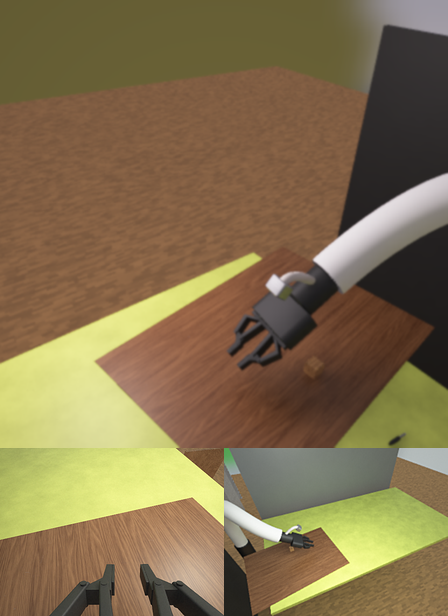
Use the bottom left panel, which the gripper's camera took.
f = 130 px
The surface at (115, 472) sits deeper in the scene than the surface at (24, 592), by 19 centimetres.
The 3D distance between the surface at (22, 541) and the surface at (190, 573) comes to 26 centimetres.
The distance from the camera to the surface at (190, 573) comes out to 18 centimetres.
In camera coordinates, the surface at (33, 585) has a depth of 18 centimetres.
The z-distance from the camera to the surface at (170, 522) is 24 centimetres.
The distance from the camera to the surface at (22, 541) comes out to 22 centimetres.
